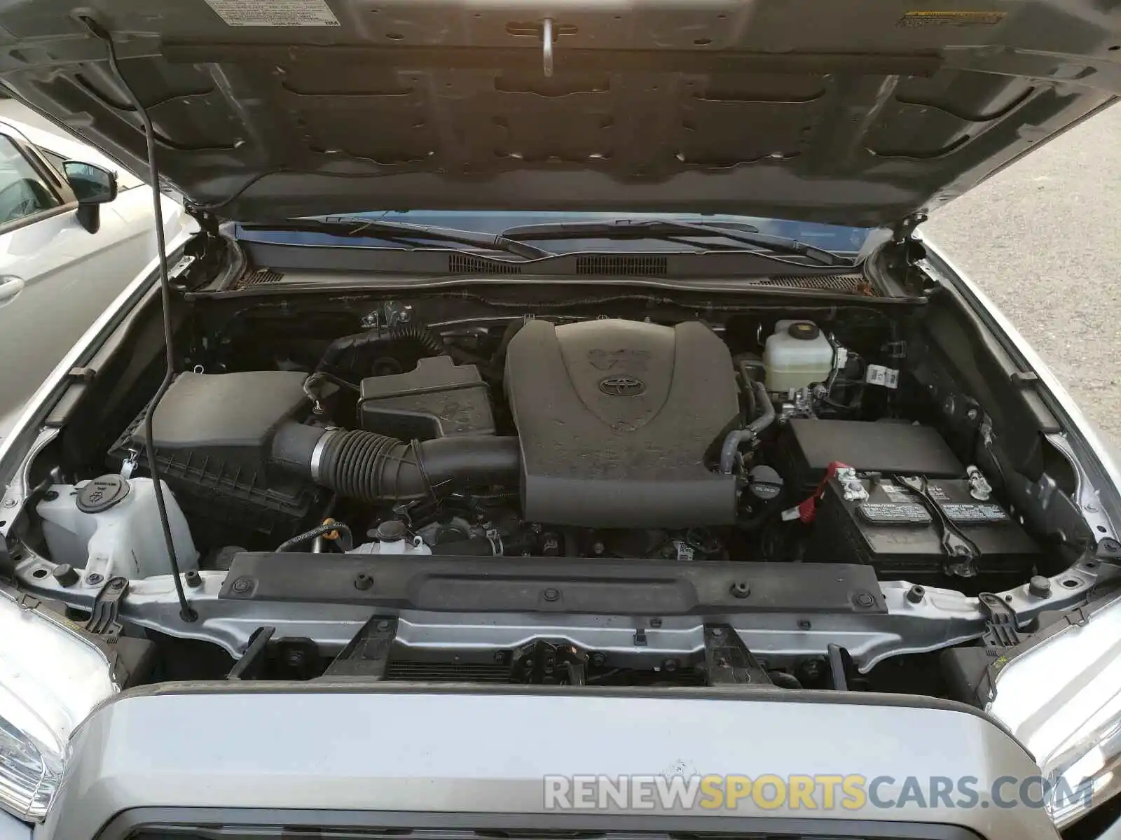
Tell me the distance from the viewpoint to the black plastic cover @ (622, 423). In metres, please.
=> 1.461 m.
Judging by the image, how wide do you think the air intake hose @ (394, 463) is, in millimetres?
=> Around 84 mm across.
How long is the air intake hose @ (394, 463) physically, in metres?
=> It measures roughly 0.344 m.
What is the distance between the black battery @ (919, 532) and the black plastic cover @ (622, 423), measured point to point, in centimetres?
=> It's about 43.9 cm.
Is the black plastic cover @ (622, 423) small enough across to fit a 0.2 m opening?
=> No.
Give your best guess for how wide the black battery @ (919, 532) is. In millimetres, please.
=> Somewhere near 145 mm.
